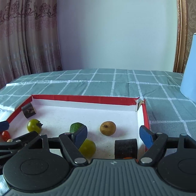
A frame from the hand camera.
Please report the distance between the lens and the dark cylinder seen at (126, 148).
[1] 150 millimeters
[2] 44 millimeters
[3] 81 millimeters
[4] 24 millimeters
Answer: 1
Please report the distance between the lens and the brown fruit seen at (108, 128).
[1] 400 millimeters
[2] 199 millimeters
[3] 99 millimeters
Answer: 2
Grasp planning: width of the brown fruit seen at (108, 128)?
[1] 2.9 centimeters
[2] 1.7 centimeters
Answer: 1
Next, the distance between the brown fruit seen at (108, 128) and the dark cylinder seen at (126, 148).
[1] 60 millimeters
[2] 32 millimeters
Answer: 1
